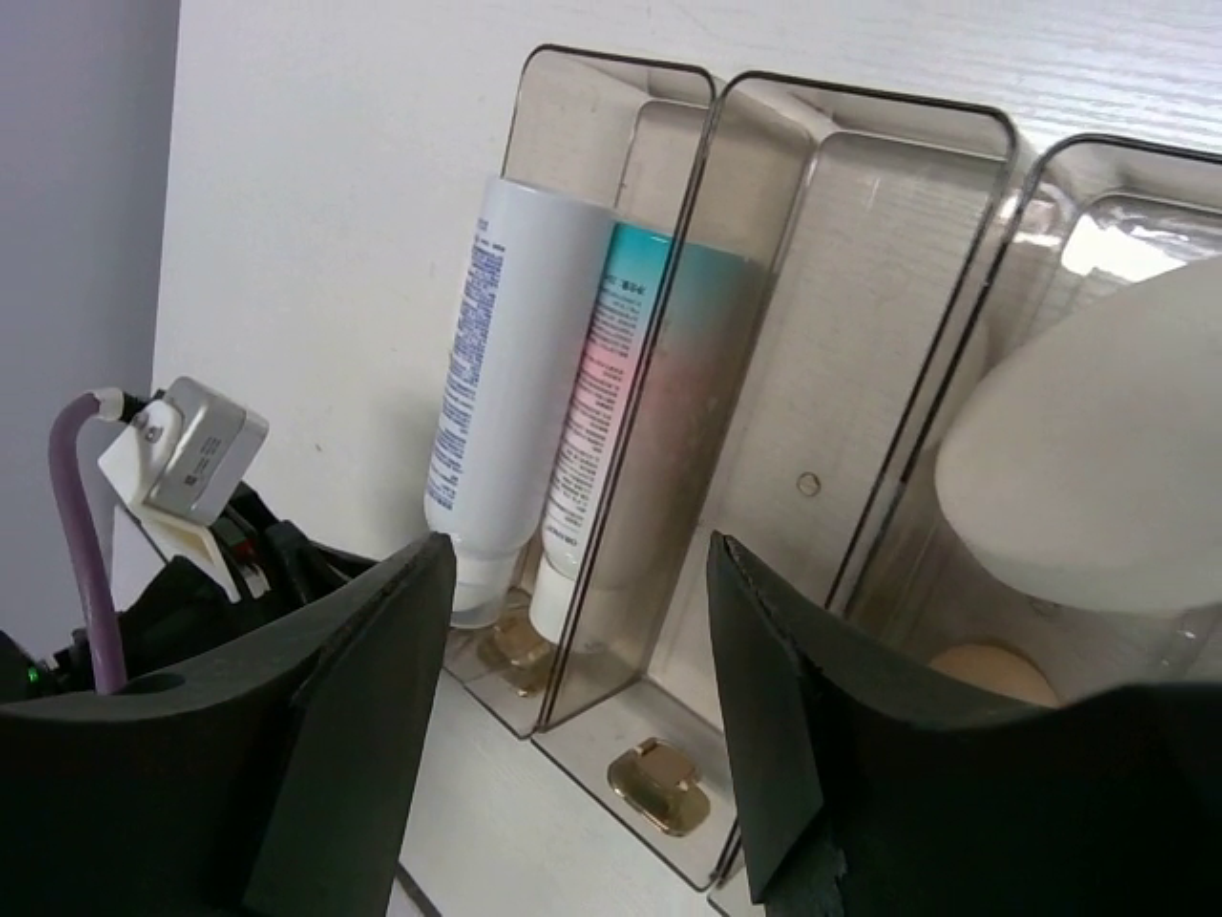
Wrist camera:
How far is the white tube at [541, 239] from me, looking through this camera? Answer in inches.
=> 9.0 inches
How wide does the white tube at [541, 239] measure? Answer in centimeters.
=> 4.0 centimeters
